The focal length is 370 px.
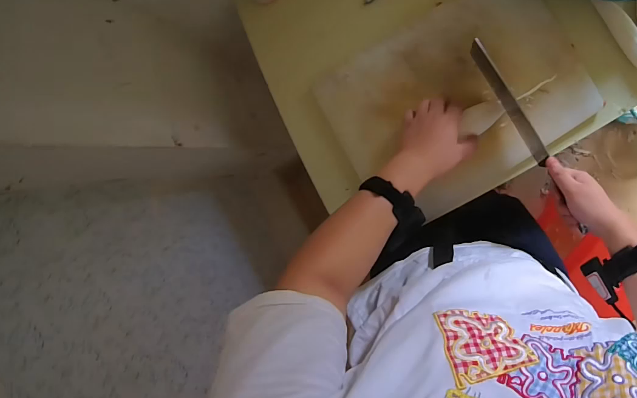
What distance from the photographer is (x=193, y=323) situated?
0.622 metres

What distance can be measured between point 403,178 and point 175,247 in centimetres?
47.9

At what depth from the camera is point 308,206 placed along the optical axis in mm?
1238

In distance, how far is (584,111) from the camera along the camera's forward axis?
504 mm

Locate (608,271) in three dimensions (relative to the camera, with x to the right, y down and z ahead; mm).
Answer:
(355, 106, 360)

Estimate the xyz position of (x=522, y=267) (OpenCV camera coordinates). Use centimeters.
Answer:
(21.3, 7.9, 35.1)

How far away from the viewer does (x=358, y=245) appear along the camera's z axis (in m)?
0.409

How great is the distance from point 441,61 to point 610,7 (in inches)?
13.78

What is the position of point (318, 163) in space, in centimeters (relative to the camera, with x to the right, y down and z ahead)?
(-0.1, -6.0, 63.8)

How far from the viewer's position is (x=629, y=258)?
32.7 cm

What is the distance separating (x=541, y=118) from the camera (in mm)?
525

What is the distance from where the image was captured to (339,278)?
394mm

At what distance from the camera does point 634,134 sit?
1.077m

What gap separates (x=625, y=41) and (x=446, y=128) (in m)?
0.393

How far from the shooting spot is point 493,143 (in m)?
0.529

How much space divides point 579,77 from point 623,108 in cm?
11.4
